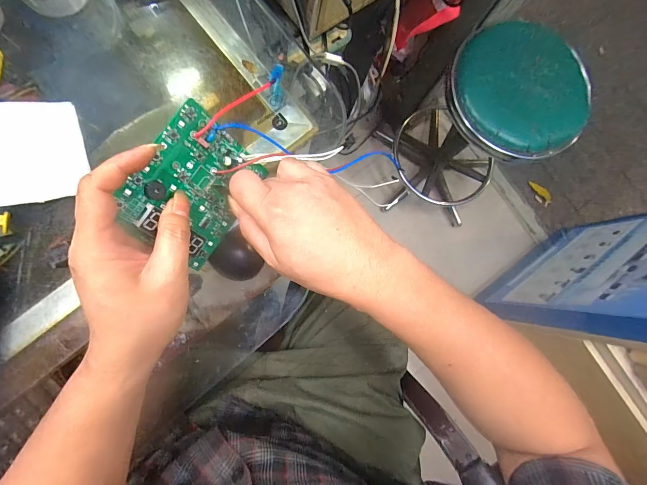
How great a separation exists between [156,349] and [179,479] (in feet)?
0.653

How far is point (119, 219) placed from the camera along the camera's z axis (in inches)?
9.45

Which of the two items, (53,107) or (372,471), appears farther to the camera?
(372,471)

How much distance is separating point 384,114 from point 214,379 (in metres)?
1.124

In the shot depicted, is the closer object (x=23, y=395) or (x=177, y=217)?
(x=177, y=217)

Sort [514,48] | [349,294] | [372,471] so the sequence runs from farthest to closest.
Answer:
[514,48], [372,471], [349,294]

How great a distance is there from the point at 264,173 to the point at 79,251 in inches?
6.31

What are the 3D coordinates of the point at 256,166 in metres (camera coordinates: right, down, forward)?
(-0.062, -0.071, 0.303)

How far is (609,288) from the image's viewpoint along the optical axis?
77.4 cm

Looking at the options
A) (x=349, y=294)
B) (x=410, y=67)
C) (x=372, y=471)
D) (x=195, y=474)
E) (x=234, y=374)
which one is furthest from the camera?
(x=410, y=67)

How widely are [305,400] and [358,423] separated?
8.1 centimetres

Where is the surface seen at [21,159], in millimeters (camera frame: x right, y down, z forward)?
(-261, -72, 281)

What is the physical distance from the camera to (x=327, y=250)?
0.767 feet

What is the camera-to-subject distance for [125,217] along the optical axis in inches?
9.58

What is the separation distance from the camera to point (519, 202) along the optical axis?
133.1 cm

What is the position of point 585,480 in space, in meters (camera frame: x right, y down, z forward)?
(0.195, 0.177, 0.243)

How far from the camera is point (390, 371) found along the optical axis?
526 millimetres

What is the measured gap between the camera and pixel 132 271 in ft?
0.716

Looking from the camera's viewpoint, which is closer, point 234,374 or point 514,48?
point 234,374

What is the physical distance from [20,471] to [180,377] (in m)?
0.164

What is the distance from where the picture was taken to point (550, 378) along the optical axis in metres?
0.270

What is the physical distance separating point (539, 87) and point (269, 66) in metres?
0.617

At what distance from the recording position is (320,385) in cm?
48.9
